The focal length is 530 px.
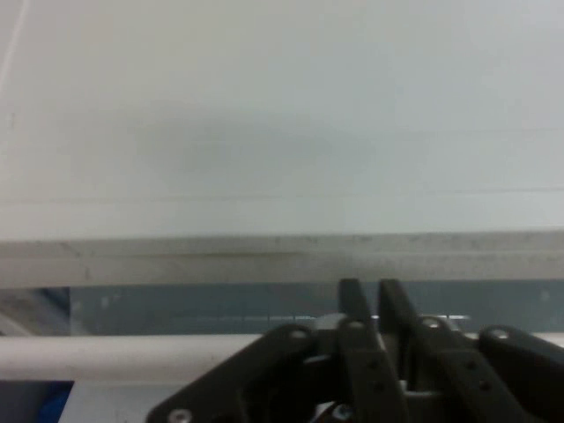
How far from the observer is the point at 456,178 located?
245 mm

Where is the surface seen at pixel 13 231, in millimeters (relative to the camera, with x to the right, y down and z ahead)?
(-123, 9, 246)

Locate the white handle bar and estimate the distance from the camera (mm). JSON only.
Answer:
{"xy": [133, 357], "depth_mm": 233}

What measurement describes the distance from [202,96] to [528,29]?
176mm

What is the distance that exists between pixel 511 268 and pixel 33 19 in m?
0.297

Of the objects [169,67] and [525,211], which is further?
[169,67]

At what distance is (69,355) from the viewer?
0.768ft

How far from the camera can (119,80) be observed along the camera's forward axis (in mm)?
289

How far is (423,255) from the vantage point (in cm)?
24.8

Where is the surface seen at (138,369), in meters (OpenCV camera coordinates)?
(-0.063, 0.069, 0.234)

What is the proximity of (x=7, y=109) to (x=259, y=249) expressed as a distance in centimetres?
15.7

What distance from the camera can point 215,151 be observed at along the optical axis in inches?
10.33

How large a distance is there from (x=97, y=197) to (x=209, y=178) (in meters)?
0.053

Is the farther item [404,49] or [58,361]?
[404,49]

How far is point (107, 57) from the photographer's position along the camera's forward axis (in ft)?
0.974

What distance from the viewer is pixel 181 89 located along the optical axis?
28.3cm

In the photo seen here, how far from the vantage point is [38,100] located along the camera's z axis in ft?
0.938
